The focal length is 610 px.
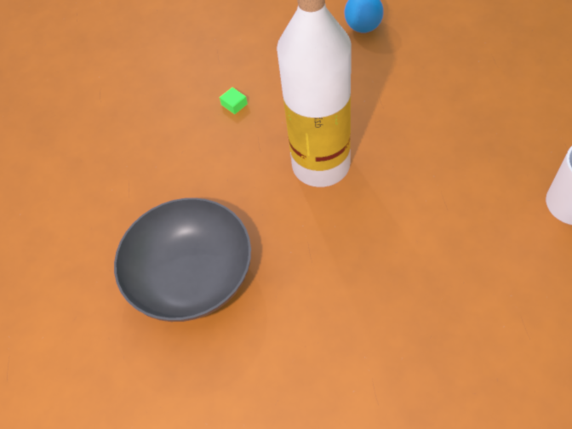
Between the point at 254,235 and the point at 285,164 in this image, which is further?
the point at 285,164

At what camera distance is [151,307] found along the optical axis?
0.80 meters

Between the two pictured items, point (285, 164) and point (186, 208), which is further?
point (285, 164)

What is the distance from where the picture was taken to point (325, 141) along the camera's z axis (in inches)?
31.93

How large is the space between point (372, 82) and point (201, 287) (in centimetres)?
44.1

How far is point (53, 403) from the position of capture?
0.77 m

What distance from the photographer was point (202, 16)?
1.12 m

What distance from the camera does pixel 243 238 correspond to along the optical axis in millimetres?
824

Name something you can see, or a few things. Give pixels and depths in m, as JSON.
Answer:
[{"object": "bottle", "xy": [317, 94], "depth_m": 0.733}, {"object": "bowl", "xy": [182, 260], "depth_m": 0.851}, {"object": "ball", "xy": [363, 14], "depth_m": 1.011}]

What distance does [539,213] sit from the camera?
2.775 ft

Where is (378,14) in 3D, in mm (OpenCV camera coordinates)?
(154, -333, 1018)

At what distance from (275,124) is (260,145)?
47 millimetres

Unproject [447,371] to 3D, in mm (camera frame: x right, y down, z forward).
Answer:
(197, 192, 742)

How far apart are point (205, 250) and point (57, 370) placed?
0.792 ft

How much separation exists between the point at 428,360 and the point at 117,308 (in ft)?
1.35

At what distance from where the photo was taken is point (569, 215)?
2.688 ft

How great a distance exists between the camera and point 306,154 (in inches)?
33.06
